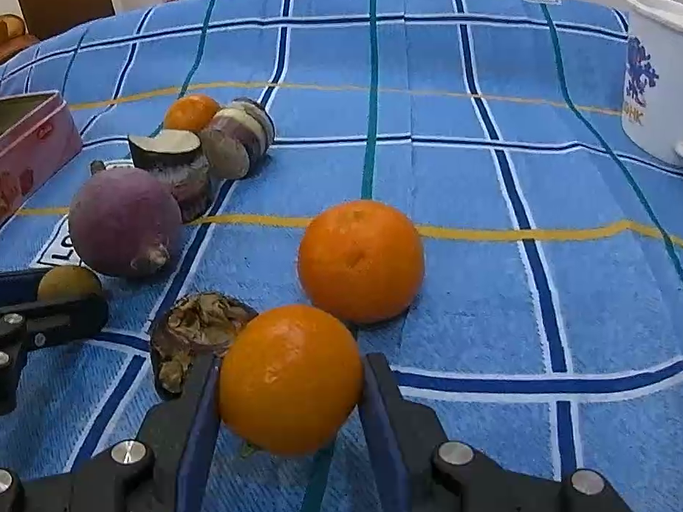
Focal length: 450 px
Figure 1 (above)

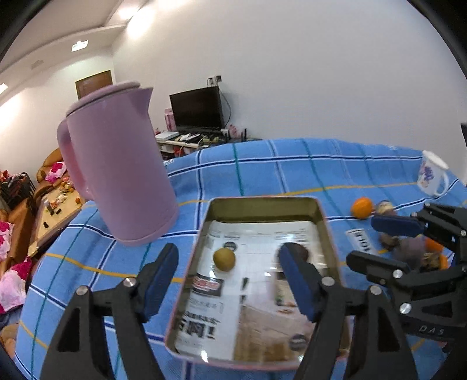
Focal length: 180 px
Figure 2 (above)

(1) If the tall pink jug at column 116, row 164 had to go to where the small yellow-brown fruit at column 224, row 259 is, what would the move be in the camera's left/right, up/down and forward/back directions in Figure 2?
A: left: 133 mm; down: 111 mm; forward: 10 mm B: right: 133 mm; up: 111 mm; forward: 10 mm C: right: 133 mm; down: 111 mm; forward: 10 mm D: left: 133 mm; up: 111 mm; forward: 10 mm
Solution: C
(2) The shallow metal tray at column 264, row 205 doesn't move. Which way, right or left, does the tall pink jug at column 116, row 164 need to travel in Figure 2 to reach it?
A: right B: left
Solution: A
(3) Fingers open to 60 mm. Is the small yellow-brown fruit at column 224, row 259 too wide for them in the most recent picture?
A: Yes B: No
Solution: B
